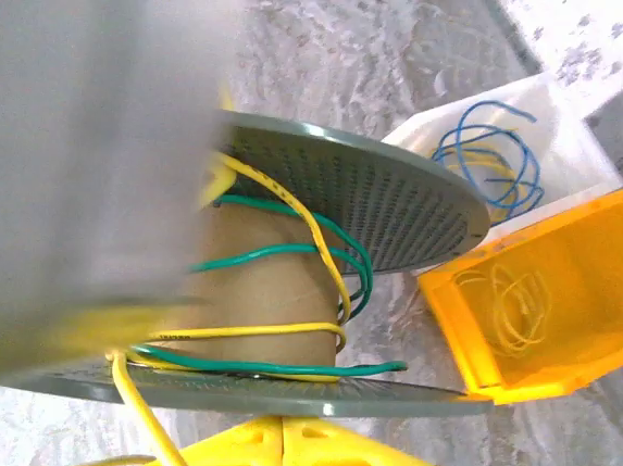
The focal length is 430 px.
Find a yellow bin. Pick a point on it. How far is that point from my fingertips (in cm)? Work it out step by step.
Where the fingertips would meet: pixel (281, 421), depth ≈ 9.3 cm
Yellow bin: pixel (527, 309), depth ≈ 38.8 cm
Ahead = object depth - fingertip depth = 38.8 - 9.3 = 29.5 cm
Right of the fingertips ≈ 23.0 cm
Down from the fingertips ≈ 0.9 cm
Distance = sqrt(ahead^2 + right^2 + down^2) = sqrt(29.5^2 + 23.0^2 + 0.9^2) = 37.4 cm
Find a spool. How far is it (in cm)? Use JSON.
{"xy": [286, 288], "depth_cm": 14.2}
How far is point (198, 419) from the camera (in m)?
0.359
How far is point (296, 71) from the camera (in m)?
0.448
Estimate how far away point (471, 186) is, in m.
0.121
